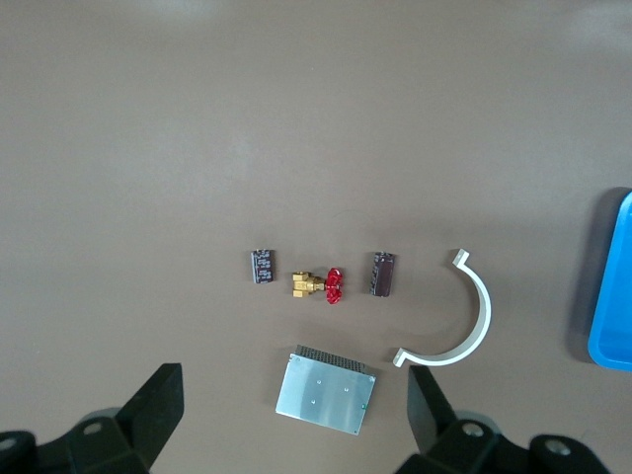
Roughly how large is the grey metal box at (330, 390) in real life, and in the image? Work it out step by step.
True span ≈ 12.8 cm
Edges: (284, 377), (368, 401)
Span in the image = sqrt((368 - 284)^2 + (401 - 377)^2) = 87 px
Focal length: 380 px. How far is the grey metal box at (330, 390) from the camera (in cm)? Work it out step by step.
Depth = focal length * true span / span in the image = 380 * 12.8 / 87 = 55.9 cm
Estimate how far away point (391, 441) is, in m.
0.61
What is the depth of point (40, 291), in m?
0.61
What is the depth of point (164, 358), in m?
0.61
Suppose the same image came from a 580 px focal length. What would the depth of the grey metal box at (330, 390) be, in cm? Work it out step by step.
Depth = focal length * true span / span in the image = 580 * 12.8 / 87 = 85.3 cm
